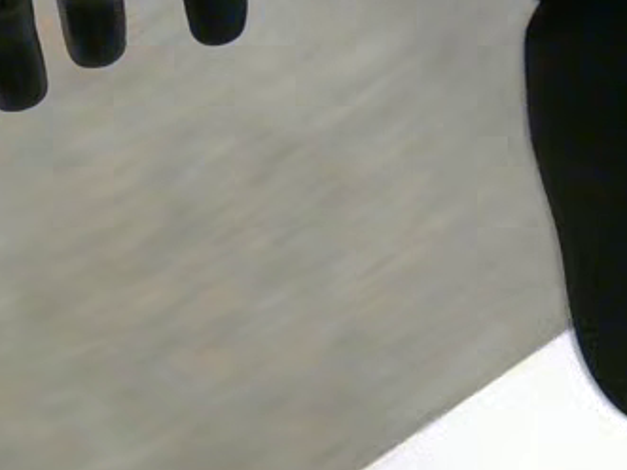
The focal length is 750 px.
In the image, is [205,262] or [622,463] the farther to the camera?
[205,262]

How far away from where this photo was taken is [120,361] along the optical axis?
58.6cm

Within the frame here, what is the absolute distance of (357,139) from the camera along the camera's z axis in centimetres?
62.8

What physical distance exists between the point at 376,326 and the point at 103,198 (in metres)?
0.248

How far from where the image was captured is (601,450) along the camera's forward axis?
473mm

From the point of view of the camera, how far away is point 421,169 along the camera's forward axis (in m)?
0.640

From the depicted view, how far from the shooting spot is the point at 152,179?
0.594 metres

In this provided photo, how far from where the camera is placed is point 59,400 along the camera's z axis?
576mm

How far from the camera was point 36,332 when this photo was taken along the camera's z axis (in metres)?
0.573

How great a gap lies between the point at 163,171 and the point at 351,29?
0.622 ft

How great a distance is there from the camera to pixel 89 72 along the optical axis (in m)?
0.586

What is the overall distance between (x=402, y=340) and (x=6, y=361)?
0.327 m

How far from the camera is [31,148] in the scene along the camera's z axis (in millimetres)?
576

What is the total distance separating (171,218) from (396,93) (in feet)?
0.692

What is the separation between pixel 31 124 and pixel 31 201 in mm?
60

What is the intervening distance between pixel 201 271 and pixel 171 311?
41mm

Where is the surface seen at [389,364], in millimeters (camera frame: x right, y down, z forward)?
(63, 111, 632)

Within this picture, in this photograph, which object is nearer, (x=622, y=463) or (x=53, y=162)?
(x=622, y=463)

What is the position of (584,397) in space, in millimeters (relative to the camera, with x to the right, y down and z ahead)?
(194, 118, 546)

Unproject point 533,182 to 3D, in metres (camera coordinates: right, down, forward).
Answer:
(0.185, -0.042, 0.663)

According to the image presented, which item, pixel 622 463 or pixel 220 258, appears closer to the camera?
pixel 622 463
